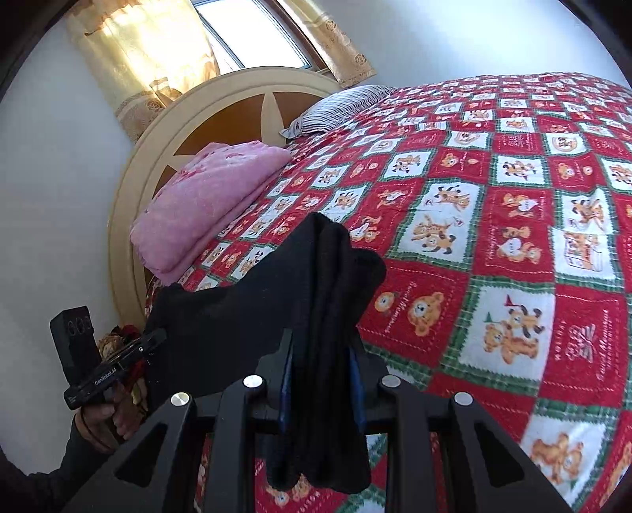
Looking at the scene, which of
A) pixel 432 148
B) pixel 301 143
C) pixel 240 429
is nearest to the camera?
pixel 240 429

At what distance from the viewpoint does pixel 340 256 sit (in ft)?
0.384

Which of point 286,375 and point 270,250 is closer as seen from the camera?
point 286,375

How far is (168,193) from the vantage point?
2.019 ft

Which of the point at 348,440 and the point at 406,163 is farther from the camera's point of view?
the point at 406,163

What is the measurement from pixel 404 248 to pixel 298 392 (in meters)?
0.205

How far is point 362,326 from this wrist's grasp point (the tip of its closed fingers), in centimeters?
9.3

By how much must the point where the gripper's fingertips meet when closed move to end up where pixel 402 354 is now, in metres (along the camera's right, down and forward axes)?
(0.066, 0.029, 0.048)

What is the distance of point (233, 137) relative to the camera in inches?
38.80

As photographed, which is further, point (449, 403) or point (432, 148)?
point (432, 148)

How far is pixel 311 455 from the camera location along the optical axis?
8.4cm

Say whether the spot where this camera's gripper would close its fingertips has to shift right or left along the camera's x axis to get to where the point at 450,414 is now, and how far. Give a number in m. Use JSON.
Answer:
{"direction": "right", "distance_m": 0.040}

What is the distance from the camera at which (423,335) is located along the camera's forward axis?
0.179 meters

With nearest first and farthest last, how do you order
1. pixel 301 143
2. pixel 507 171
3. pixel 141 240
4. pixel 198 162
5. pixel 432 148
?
pixel 507 171 < pixel 432 148 < pixel 141 240 < pixel 198 162 < pixel 301 143

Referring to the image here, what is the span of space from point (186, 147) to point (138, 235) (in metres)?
0.527

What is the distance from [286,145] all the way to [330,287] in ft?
4.053

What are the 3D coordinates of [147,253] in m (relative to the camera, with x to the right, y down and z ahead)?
(-0.475, -0.051, 0.552)

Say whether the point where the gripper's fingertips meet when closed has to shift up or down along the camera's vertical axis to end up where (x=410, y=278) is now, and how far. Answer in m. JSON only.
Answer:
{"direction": "up", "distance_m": 0.030}

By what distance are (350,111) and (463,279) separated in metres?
1.044

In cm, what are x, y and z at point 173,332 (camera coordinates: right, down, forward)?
(-16.3, 6.9, 23.3)

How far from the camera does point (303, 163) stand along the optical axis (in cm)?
69.1

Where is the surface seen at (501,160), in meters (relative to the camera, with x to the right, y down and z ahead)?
(0.274, -0.166, 0.257)

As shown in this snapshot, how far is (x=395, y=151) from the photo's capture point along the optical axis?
42.1 cm

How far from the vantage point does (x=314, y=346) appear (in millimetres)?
98

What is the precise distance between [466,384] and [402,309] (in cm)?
8.9

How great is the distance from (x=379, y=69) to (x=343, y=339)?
2411mm

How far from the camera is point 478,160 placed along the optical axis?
281 mm
